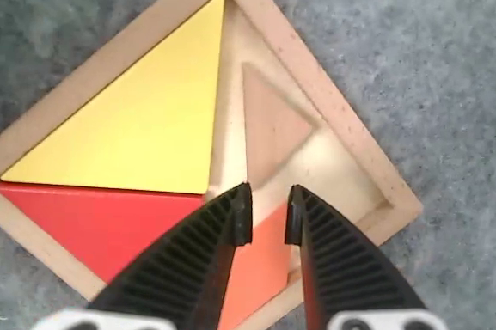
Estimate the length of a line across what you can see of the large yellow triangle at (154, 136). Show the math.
Actual size ≈ 5.0 cm
Endpoints: (110, 83), (202, 193)
Apparent size = √((202 − 110)² + (193 − 83)²) = 143 px
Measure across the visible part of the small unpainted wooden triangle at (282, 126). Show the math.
Actual size ≈ 2.6 cm
Endpoints: (245, 128), (312, 125)
Apparent size = √((312 − 245)² + (128 − 125)²) = 67 px
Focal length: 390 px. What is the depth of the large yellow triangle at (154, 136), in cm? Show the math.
Distance = focal length × actual size ÷ apparent size = 390 × 5.0 ÷ 143 = 13.6 cm
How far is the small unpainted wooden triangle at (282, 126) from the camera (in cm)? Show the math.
Distance = focal length × actual size ÷ apparent size = 390 × 2.6 ÷ 67 = 15.1 cm
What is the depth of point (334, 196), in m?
0.16
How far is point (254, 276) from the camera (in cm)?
15.6
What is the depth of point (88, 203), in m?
0.14
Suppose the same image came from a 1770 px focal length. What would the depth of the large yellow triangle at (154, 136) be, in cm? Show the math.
Distance = focal length × actual size ÷ apparent size = 1770 × 5.0 ÷ 143 = 61.9 cm
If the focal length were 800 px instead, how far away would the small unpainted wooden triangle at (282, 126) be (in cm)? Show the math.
Distance = focal length × actual size ÷ apparent size = 800 × 2.6 ÷ 67 = 31.0 cm
